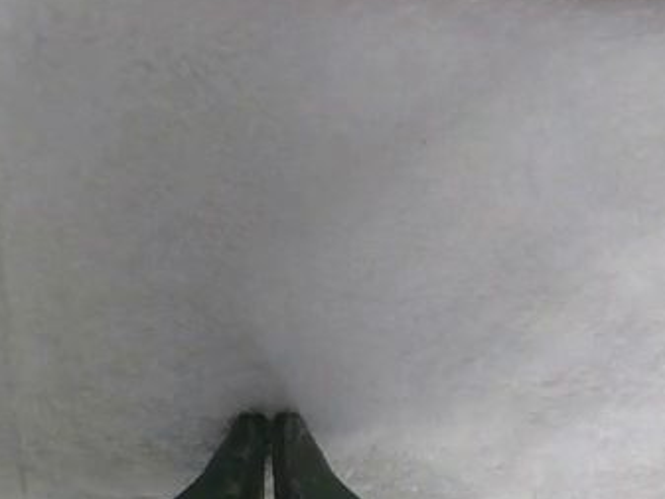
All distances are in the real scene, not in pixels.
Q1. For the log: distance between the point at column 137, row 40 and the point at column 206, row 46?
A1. Looks like 1.1 centimetres.

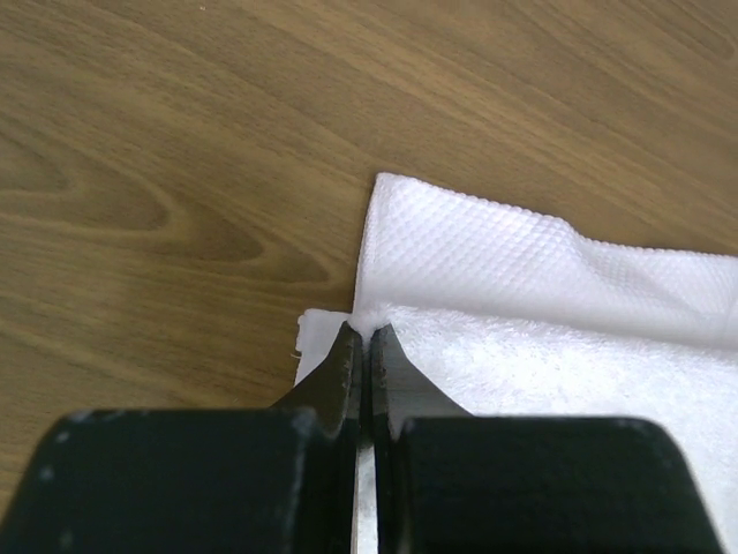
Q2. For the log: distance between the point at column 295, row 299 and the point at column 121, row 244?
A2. Looks like 6.5 centimetres.

